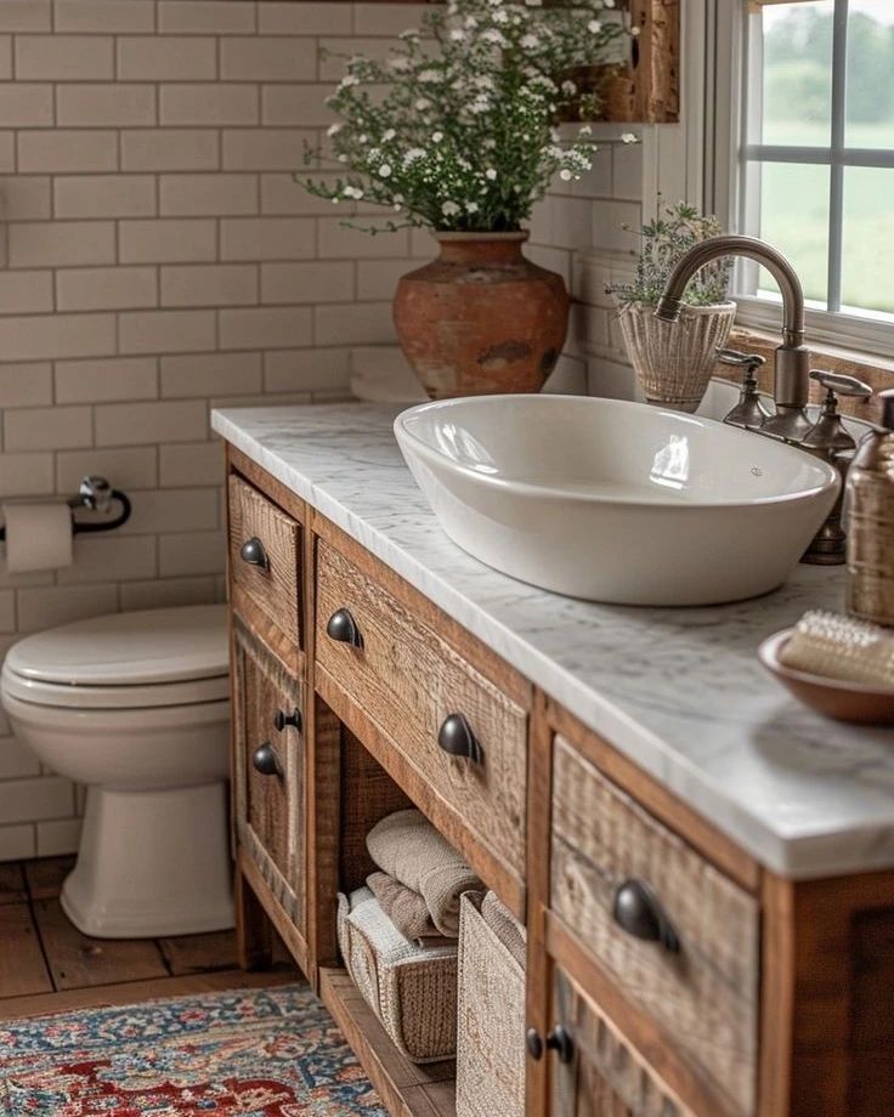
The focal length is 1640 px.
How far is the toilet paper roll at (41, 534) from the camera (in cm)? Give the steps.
Opposite edges: (4, 542), (73, 542)
Physical span ≈ 13.8 cm
Span in pixels = 73 - 4 = 69 px
Distance from the camera = focal length * physical span / span in pixels = 1640 * 13.8 / 69 = 328.0 cm
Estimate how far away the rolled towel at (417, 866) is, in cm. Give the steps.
Opposite edges: (398, 811), (455, 939)
Physical span ≈ 19.1 cm
Span in pixels = sqrt((455 - 398)^2 + (939 - 811)^2) = 140 px
Distance from the camera = focal length * physical span / span in pixels = 1640 * 19.1 / 140 = 223.7 cm
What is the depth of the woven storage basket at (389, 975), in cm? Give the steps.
Opposite edges: (340, 895), (451, 1061)
Physical span ≈ 26.8 cm
Span in pixels = sqrt((451 - 340)^2 + (1061 - 895)^2) = 200 px
Distance from the camera = focal length * physical span / span in pixels = 1640 * 26.8 / 200 = 219.8 cm
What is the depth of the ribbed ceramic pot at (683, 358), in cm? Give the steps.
Opposite edges: (618, 321), (734, 321)
Physical span ≈ 16.0 cm
Span in pixels = 734 - 618 = 116 px
Distance from the camera = focal length * physical span / span in pixels = 1640 * 16.0 / 116 = 226.2 cm
